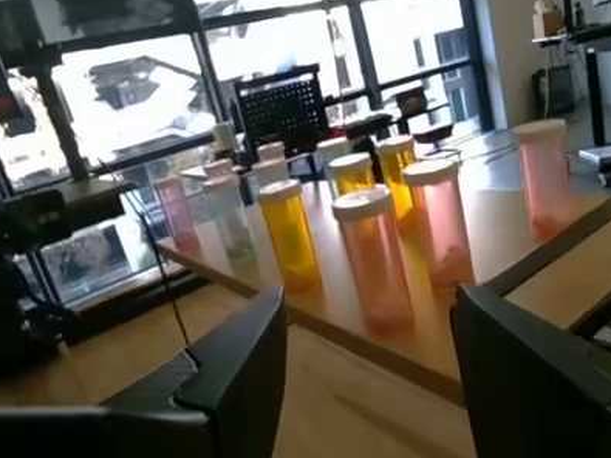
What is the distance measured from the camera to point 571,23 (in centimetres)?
295.5

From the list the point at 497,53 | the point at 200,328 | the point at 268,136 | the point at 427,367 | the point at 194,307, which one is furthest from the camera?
the point at 497,53

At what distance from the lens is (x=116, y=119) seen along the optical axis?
12.053 ft

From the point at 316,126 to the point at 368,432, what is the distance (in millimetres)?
2313

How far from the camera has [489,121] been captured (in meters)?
5.349

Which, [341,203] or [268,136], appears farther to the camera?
[268,136]

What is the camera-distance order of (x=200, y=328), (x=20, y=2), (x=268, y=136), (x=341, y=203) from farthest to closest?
(x=20, y=2)
(x=268, y=136)
(x=200, y=328)
(x=341, y=203)

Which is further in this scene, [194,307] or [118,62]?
[118,62]

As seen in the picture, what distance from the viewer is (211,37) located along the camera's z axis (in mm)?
3932

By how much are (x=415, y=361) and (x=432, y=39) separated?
5290 millimetres

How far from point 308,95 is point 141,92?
1727 mm

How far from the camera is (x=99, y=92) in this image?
142.01 inches

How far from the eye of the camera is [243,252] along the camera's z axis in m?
0.373

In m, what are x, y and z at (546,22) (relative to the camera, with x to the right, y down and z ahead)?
(1.575, -1.348, 3.146)

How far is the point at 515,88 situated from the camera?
5208 millimetres

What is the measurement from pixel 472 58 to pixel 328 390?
5.436 meters

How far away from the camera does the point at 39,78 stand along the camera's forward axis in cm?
130.6

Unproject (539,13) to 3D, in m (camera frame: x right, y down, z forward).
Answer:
(1.557, -1.439, 3.214)

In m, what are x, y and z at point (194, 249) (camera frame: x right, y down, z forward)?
(-0.094, 0.018, 0.434)

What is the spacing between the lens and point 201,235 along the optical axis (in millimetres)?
469

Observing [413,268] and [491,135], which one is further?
[491,135]

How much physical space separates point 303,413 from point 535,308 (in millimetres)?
263

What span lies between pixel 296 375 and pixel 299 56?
414.8cm
